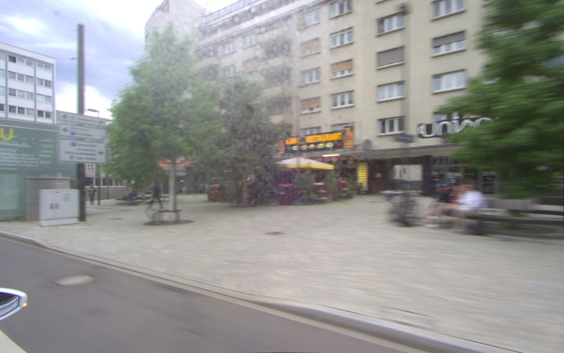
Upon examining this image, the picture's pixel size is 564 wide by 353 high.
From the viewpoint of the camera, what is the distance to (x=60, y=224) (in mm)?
11214

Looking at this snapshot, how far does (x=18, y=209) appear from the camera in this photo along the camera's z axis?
13.1 meters

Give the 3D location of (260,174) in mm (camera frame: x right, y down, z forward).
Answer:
(-1237, -420, 16568)

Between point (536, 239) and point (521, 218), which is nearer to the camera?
point (536, 239)

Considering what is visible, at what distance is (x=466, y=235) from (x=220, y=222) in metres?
8.27

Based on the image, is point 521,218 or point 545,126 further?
point 521,218

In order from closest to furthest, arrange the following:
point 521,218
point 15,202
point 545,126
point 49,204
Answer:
point 545,126, point 521,218, point 49,204, point 15,202

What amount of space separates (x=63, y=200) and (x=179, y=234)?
602 centimetres

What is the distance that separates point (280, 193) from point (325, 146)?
28.8 ft

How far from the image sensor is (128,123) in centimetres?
1064

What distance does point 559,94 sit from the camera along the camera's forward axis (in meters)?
7.59

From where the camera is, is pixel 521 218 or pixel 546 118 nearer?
pixel 546 118

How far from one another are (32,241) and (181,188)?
29222 mm

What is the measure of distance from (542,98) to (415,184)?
37946 millimetres

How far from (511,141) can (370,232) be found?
14.3ft

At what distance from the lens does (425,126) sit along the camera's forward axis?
2059 cm

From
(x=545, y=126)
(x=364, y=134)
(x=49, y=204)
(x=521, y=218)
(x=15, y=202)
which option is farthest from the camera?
(x=364, y=134)

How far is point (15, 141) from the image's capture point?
13.0 meters

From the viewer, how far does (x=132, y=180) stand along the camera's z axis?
22.9 metres

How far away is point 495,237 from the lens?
7.46 metres

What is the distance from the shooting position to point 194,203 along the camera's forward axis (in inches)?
847

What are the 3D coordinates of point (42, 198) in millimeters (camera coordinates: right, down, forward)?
(-10390, 681, 12487)

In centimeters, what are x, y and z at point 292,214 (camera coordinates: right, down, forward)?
(47, 147, 1336)
